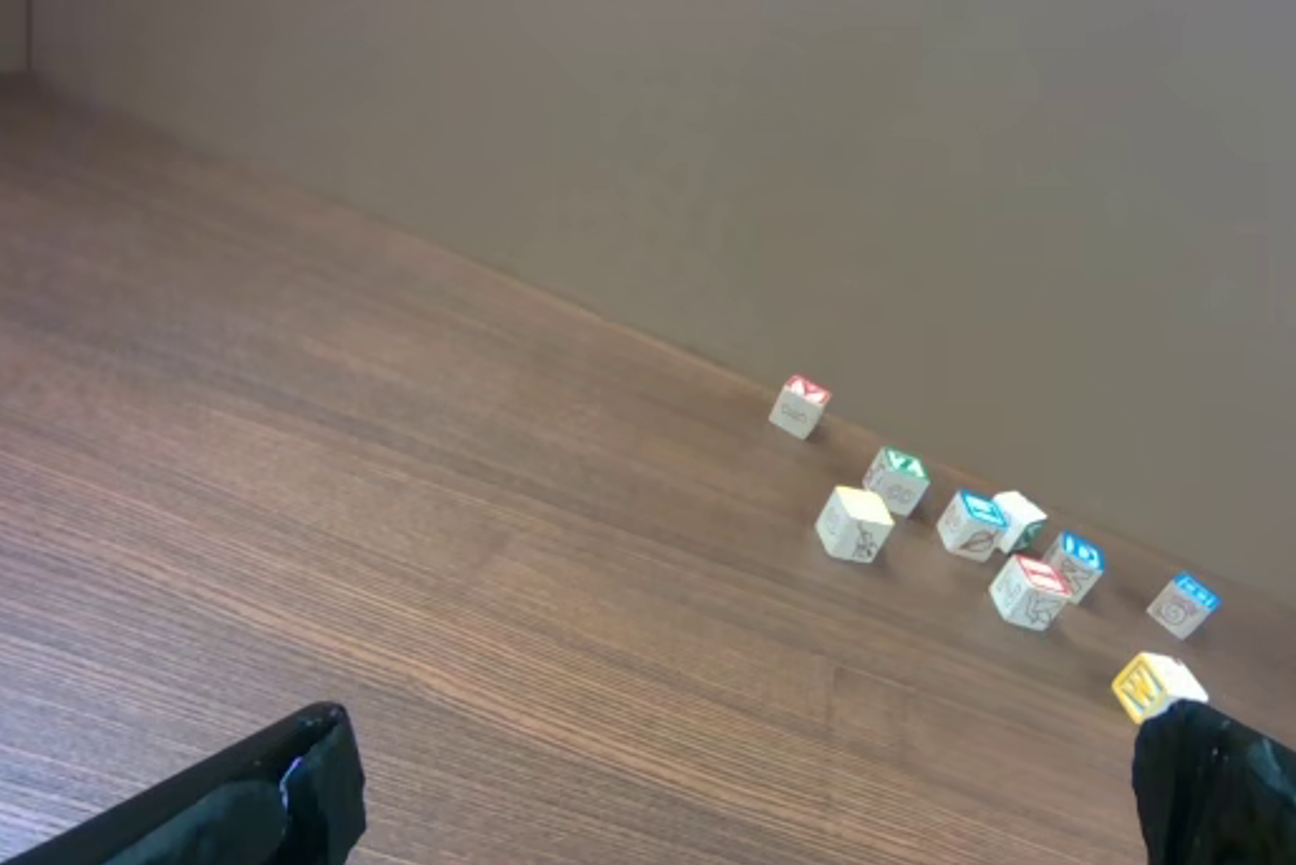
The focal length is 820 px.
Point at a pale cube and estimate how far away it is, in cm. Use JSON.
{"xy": [853, 520], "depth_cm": 45.9}
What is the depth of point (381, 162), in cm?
59.0
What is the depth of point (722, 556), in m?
0.427
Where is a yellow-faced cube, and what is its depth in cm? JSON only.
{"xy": [1156, 682], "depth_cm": 44.6}
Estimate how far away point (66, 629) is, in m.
0.254
